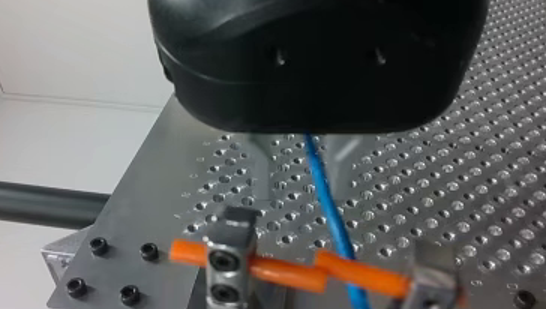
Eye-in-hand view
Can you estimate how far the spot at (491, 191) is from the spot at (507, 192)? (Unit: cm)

It comes to 1.3 cm.

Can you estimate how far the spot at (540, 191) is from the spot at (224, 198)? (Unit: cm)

It comes to 22.5 cm.

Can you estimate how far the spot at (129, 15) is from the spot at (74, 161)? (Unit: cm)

It comes to 47.6 cm.

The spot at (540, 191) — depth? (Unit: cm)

That's 32.8 cm.

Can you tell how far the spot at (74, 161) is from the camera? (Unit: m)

Looks like 1.407 m.

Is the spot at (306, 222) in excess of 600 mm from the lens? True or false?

False.

